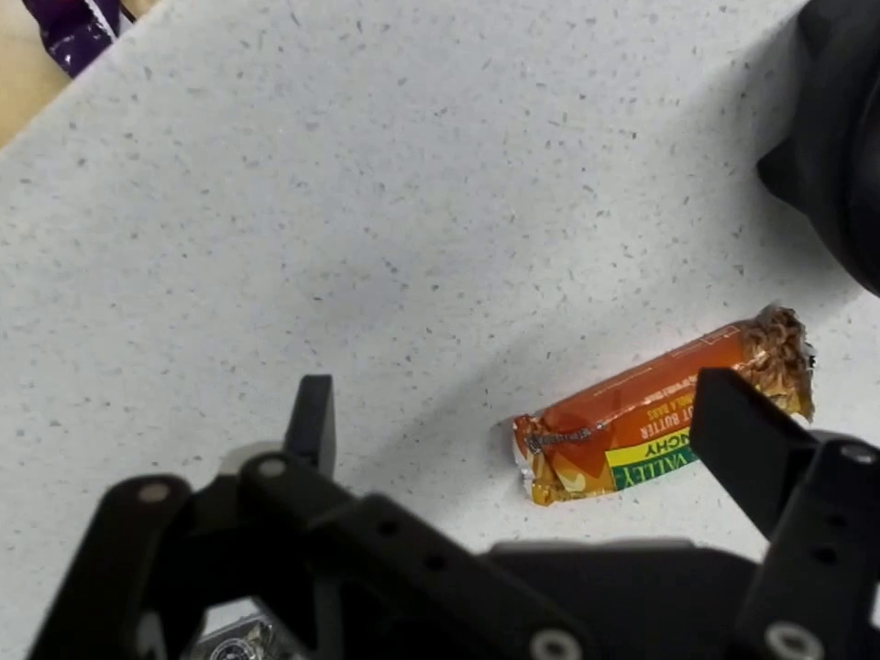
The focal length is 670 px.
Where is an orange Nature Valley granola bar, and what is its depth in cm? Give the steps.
Location: (643, 409)
Edge pixels: (518, 463), (814, 353)
Size in pixels = √((814 - 518)² + (463 - 353)²) = 316 px
Actual size ≈ 12.5 cm
Distance = focal length · actual size / size in pixels = 670 · 12.5 / 316 = 26.5 cm
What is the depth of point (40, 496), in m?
0.252
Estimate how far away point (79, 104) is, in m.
0.199
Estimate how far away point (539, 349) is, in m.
0.266
